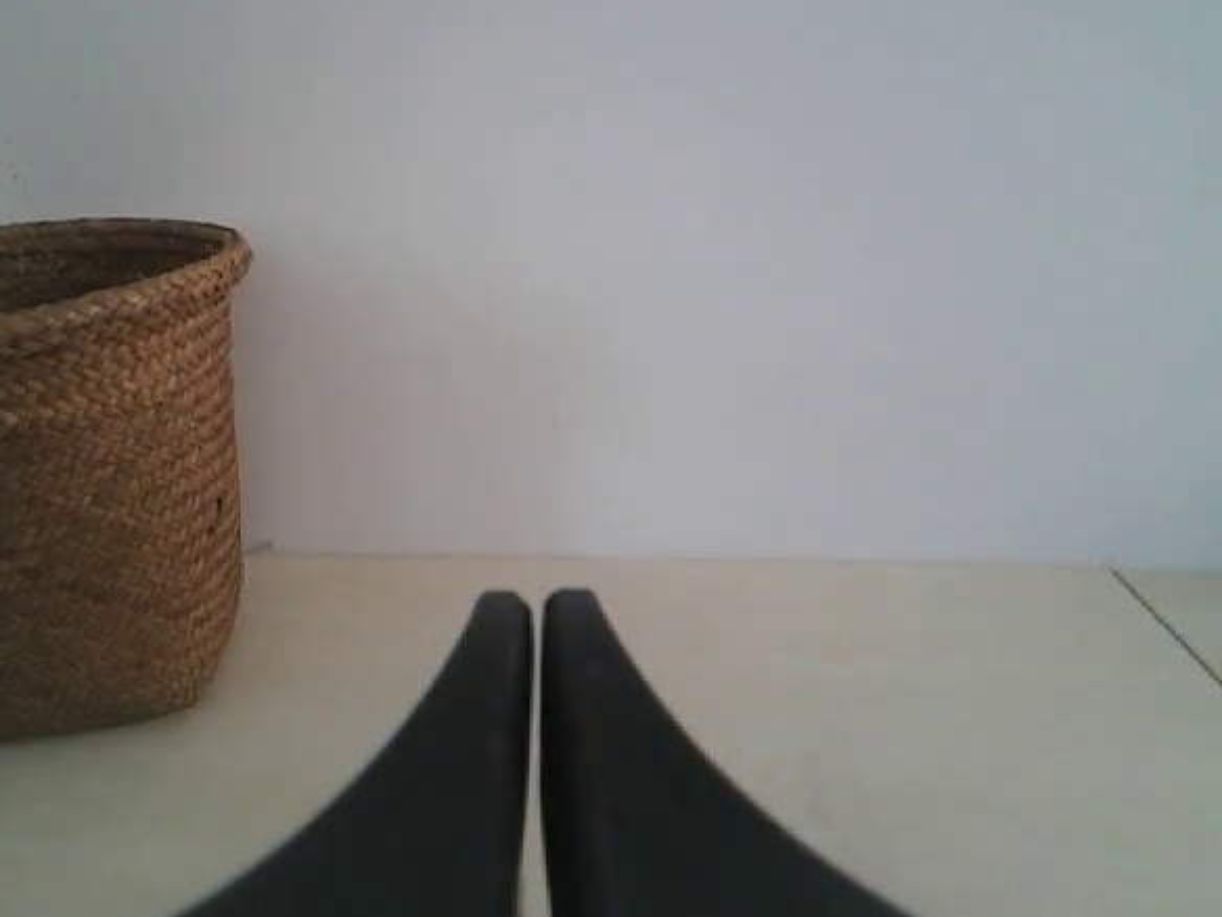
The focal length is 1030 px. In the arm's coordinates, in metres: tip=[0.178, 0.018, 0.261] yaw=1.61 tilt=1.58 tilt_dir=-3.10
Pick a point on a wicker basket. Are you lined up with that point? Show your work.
Wicker basket: at (61, 497)
Where the gripper would land if lowered straight down: below the picture
Gap right in the picture ≈ -0.228 m
Gap up in the picture ≈ 0.337 m
Picture right, in the arm's axes = (cos(yaw), sin(yaw)) = (cos(1.61), sin(1.61)) = (-0.039, 0.999)
Picture up, in the arm's axes = (-sin(yaw), cos(yaw)) = (-0.999, -0.039)
Move = gap right × picture right + gap up × picture up = -0.228 × (-0.039, 0.999) + 0.337 × (-0.999, -0.039) = (-0.328, -0.241) m
New position = tip + move = (0.178, 0.018) + (-0.328, -0.241) = (-0.150, -0.223) m
Length of the move = √((-0.328)² + (-0.241)²) = 0.407 m
Lined up (within 0.02 m)? 0.407 ≥ 0.02, so no
